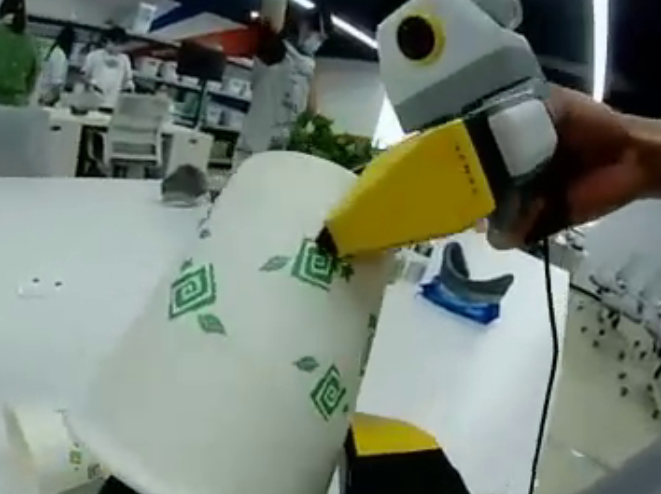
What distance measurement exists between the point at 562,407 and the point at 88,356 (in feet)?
8.465

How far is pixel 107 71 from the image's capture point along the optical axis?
293.0 cm

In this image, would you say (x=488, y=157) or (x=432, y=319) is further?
(x=432, y=319)

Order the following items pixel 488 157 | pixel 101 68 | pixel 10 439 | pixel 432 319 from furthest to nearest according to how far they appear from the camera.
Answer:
pixel 101 68, pixel 432 319, pixel 10 439, pixel 488 157

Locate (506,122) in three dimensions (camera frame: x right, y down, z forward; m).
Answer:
(0.056, -0.038, 0.111)

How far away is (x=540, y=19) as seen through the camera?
11.991 feet

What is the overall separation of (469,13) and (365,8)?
5.452m

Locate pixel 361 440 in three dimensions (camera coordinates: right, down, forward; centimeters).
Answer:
(0.9, 4.9, 9.2)

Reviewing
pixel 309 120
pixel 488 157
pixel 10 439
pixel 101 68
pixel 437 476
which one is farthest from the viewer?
pixel 101 68

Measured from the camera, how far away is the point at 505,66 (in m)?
0.154

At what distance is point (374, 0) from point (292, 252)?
210.55 inches

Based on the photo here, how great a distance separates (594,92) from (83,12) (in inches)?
267.79

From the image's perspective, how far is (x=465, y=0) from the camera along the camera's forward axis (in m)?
0.154

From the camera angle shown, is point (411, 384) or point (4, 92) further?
point (4, 92)

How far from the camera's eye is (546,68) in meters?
4.472

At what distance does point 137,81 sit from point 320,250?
5246 mm

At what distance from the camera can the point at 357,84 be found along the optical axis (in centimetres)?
632.1

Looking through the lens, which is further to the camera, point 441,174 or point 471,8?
point 471,8

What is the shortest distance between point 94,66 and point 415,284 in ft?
11.684

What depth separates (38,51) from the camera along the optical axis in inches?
59.43

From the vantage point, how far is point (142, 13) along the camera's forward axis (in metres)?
4.019

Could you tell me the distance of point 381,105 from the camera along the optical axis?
619.0cm

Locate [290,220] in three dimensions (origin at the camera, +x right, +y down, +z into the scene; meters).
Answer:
(-0.009, -0.006, 0.086)
